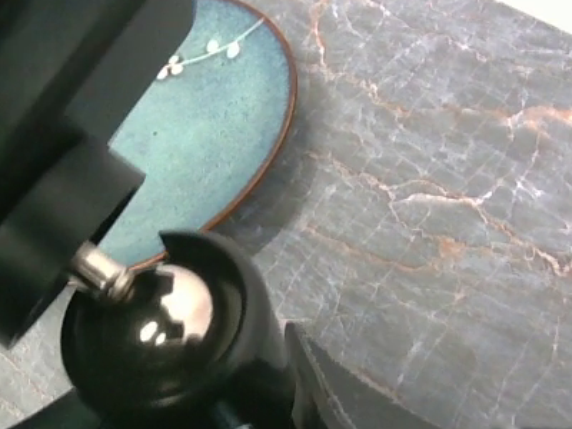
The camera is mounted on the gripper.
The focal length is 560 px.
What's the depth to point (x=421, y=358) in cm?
23.3 cm
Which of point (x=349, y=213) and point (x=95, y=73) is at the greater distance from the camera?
point (x=349, y=213)
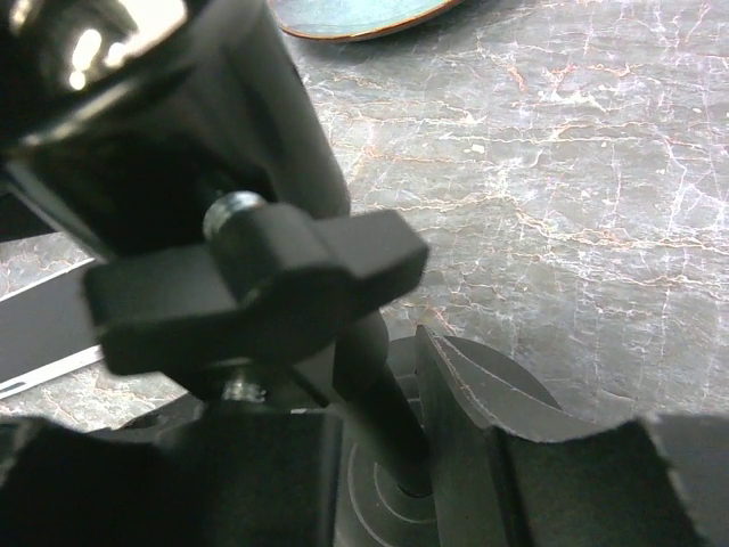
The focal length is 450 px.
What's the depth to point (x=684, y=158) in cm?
20.6 cm
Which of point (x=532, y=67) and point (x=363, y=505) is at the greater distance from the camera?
point (x=532, y=67)
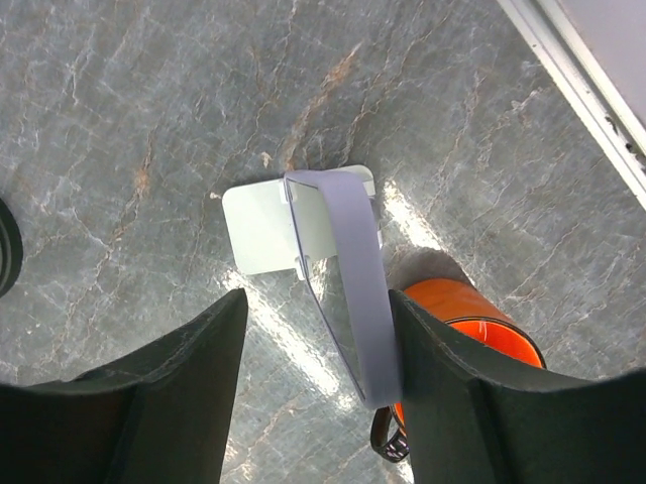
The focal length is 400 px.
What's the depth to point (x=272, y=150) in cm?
28.4 cm
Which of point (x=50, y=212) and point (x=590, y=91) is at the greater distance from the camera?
point (x=50, y=212)
